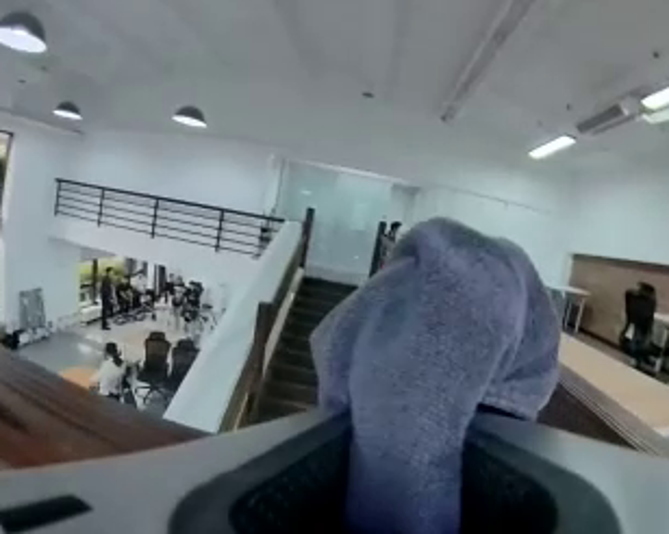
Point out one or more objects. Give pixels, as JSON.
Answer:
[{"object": "cloth", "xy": [426, 333]}]

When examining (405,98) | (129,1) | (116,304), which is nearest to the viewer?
(129,1)

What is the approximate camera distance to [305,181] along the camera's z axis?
298.15 inches

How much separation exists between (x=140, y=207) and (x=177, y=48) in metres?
3.316

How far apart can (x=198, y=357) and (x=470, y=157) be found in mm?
5409

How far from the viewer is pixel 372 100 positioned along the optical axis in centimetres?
564.6

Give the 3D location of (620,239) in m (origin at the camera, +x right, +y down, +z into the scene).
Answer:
(4.395, -0.371, 3.891)

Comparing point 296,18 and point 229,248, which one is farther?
point 229,248

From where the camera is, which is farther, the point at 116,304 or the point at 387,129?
the point at 116,304

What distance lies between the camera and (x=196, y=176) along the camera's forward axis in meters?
6.529

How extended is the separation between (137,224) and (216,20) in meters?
4.463

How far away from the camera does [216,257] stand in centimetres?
647.7

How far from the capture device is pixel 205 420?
9.992 ft

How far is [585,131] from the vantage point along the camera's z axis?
296.3 cm

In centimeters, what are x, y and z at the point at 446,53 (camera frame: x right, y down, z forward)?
(137.1, -280.2, 358.6)

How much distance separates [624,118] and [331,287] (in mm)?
5166

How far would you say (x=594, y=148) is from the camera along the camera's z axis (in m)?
4.308

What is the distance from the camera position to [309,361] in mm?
4907
